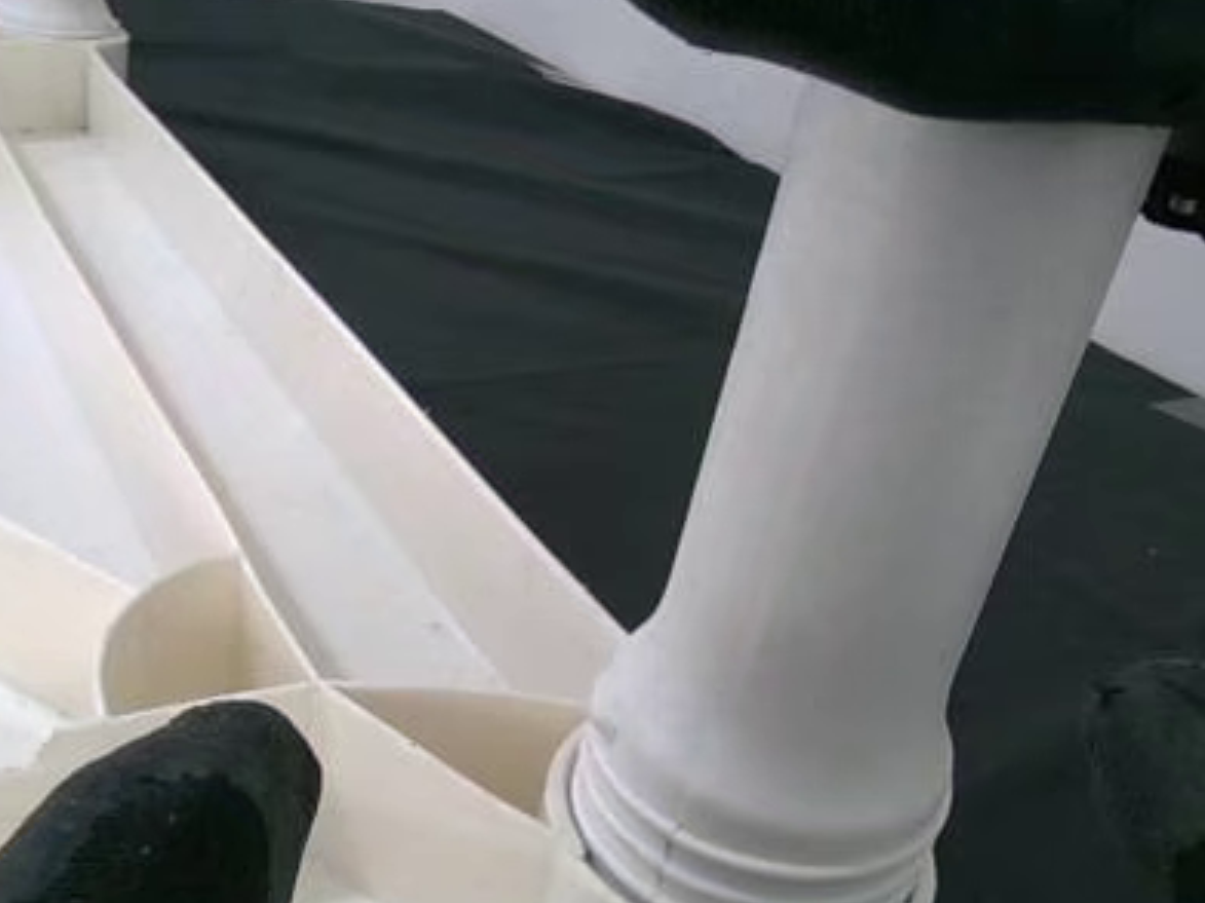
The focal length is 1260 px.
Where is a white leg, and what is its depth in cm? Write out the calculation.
Position in the image: (759, 762)
Edges: (705, 460), (998, 555)
Size in the image = √((998 − 705)² + (555 − 460)²) = 308 px
True size ≈ 3.7 cm
Distance = focal length × true size / size in the image = 1260 × 3.7 / 308 = 15.1 cm
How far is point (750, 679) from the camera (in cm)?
15.7
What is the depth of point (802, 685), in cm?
15.5
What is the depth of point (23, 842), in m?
0.074
